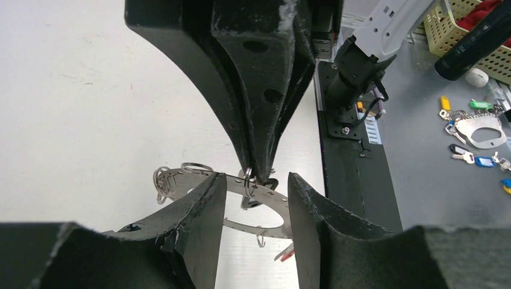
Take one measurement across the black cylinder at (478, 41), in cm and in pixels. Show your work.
Real span ≈ 6.6 cm
Edge pixels: (470, 32), (489, 53)
Span in pixels = √((489 − 470)² + (53 − 32)²) = 28 px
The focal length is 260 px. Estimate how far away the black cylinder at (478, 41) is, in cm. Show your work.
Depth = focal length × real span ÷ span in pixels = 260 × 6.6 ÷ 28 = 61.3 cm
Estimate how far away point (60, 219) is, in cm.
33.8
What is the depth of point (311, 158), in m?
0.47
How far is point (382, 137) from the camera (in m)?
0.53
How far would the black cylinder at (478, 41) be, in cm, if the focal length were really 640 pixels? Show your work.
Depth = focal length × real span ÷ span in pixels = 640 × 6.6 ÷ 28 = 150.9 cm
